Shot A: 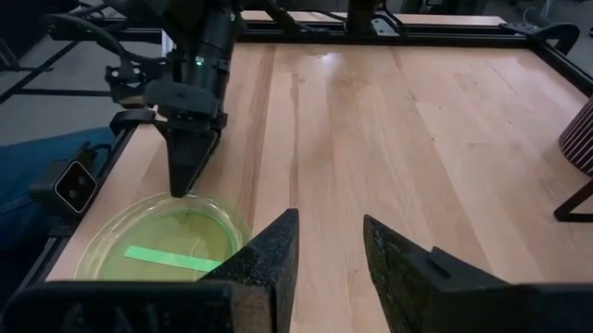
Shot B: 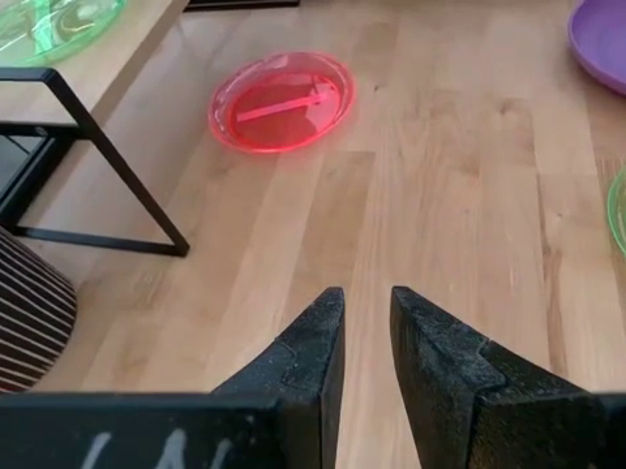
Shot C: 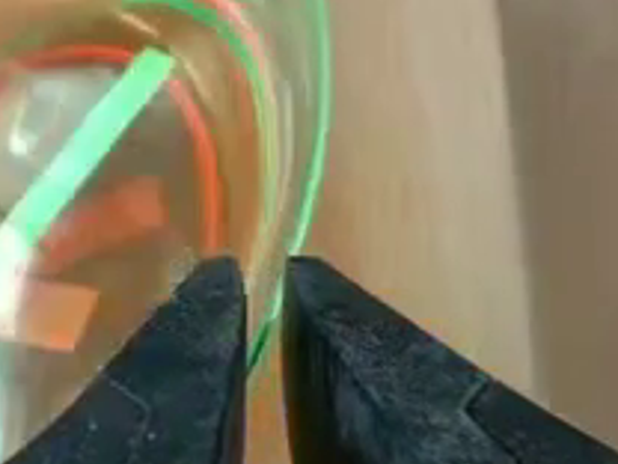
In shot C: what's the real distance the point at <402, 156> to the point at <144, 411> approximately 8.3 cm
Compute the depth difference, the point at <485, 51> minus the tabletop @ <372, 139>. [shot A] approximately 19.4 cm
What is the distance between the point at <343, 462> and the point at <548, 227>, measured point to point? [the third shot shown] approximately 23.1 cm
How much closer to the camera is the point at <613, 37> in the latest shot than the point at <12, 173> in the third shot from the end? 13.6 cm
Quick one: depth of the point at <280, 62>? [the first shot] approximately 55.7 cm
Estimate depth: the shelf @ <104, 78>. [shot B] approximately 27.5 cm
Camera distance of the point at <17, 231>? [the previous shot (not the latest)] approximately 42.4 cm
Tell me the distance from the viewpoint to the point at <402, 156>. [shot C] approximately 14.6 cm
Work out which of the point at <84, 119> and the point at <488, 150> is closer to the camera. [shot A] the point at <488, 150>
